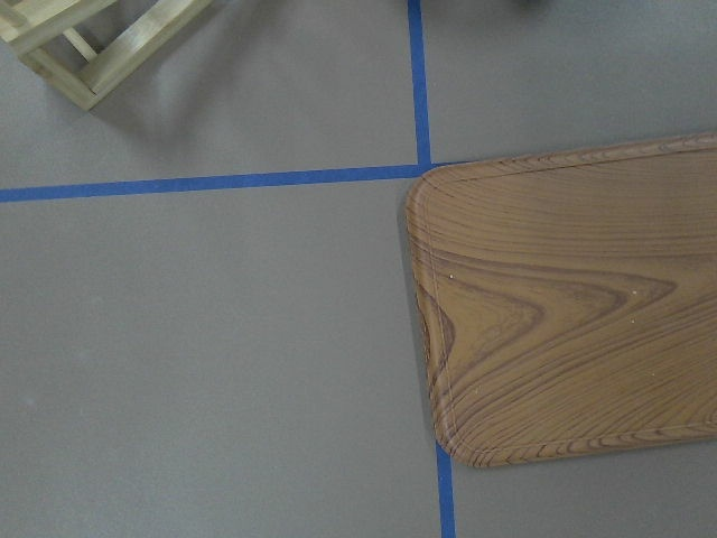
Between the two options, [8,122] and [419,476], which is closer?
[419,476]

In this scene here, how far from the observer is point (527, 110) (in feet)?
1.287

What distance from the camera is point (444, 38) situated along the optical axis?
399 mm

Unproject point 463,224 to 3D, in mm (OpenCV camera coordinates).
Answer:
(75, -34, 377)

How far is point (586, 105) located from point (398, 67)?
0.474 feet

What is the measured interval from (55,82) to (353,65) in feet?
0.686

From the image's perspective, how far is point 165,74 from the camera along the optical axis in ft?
1.321

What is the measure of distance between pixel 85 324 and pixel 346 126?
0.247 metres

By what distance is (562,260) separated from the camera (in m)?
0.373

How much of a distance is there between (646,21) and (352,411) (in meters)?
0.369

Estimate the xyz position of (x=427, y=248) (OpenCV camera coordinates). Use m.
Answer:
(0.049, -0.017, 0.377)

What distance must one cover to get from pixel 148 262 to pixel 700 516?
0.442m

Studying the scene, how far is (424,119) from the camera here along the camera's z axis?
39.5 centimetres

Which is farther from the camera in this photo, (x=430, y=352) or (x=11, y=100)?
(x=11, y=100)

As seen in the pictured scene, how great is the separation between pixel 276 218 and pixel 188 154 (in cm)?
8.4

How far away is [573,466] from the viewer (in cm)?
37.3

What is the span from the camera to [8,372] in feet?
1.282

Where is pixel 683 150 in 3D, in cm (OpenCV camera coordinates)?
(23.6, -8.8, 37.7)

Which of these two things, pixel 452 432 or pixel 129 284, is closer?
pixel 452 432

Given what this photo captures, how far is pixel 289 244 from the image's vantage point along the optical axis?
39.1cm

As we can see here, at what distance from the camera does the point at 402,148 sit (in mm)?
394
